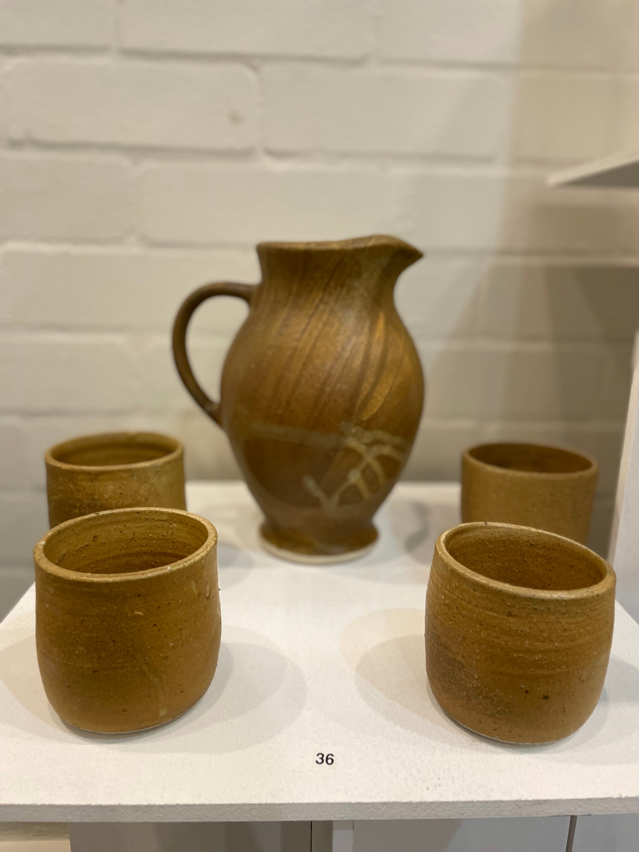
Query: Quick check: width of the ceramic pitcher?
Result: My estimate is 0.147 metres.
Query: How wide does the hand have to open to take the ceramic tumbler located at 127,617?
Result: It measures about 0.088 metres.
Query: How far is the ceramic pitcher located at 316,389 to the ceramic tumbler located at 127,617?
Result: About 0.190 metres.
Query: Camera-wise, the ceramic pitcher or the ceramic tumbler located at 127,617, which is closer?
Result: The ceramic tumbler is the nearer one.
